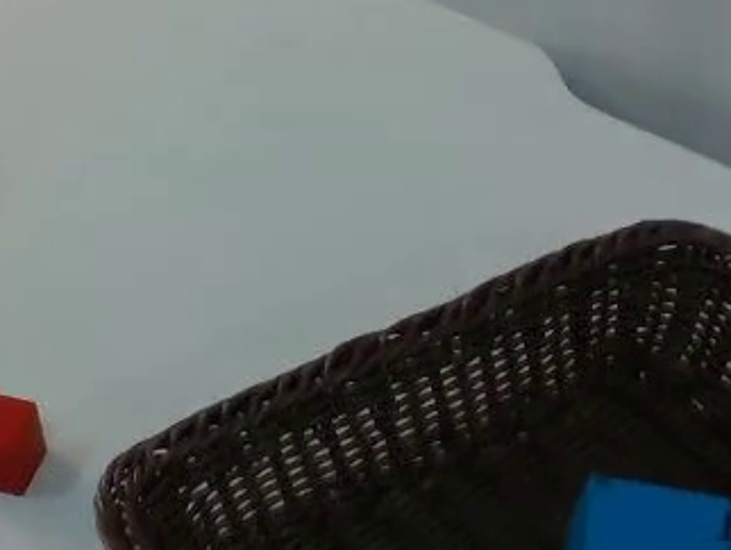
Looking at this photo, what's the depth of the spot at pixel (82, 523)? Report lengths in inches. 21.9 in.
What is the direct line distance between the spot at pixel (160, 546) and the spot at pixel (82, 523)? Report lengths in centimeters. 8.1 cm.
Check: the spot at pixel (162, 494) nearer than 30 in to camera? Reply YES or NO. YES.
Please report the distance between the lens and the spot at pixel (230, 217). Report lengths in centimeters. 69.7 cm.
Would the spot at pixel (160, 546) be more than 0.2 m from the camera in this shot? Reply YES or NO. YES.
